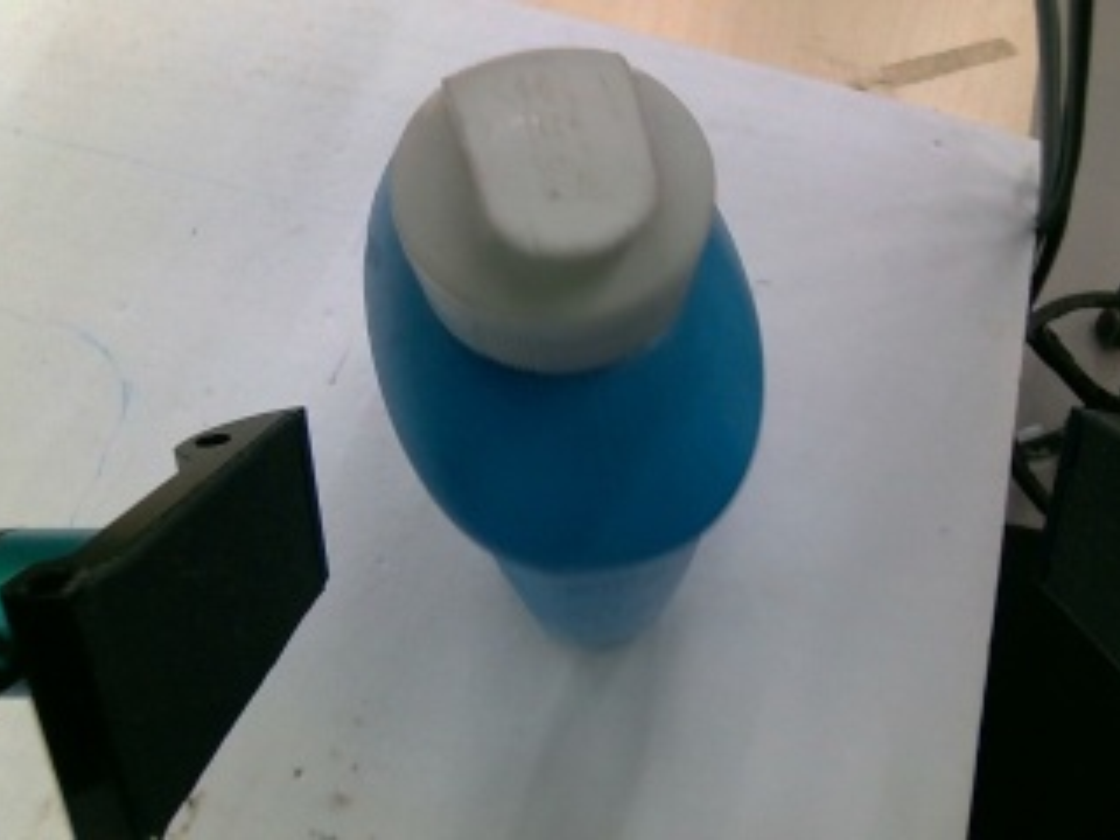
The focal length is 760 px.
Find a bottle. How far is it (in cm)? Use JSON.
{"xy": [565, 313], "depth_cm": 7.0}
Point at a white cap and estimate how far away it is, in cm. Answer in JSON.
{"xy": [554, 166], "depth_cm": 6.6}
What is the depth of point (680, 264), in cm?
7.2
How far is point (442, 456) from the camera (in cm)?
9.5
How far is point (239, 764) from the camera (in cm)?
22.7
